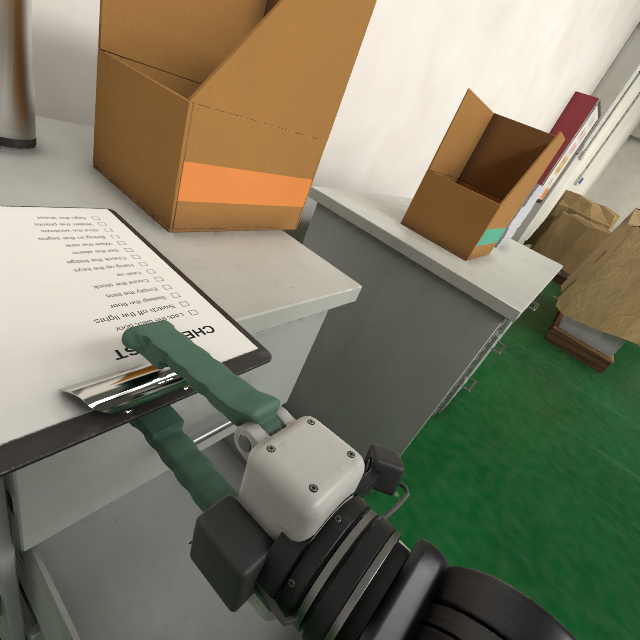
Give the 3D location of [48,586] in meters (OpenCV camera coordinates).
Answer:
(-0.288, 0.283, 0.384)

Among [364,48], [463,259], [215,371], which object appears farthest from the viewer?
[364,48]

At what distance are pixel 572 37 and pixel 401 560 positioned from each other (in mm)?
3703

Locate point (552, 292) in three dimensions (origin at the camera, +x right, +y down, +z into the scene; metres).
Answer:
(3.066, -0.363, 4.766)

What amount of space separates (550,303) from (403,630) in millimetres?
4879

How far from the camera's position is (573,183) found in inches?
301.10

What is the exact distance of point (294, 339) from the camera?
549 millimetres

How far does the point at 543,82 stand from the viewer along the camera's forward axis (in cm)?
270.7

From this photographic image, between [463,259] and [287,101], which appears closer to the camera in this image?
[287,101]

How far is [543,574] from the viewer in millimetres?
1171

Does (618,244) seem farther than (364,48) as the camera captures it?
Yes

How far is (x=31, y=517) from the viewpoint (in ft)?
1.151

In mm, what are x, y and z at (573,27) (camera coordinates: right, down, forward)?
(1756, -2027, 2504)

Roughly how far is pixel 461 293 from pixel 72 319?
0.792 m

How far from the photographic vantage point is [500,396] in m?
2.015

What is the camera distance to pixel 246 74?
0.431 m

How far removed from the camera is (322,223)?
3.502 feet

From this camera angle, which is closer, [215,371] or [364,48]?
[215,371]

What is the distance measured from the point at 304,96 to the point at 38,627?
0.833m

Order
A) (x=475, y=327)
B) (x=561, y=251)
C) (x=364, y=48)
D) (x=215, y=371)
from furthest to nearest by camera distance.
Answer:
(x=561, y=251) → (x=364, y=48) → (x=475, y=327) → (x=215, y=371)

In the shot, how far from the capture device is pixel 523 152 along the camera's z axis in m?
1.057

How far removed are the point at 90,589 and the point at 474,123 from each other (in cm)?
132.5

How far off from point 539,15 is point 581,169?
6.785 meters
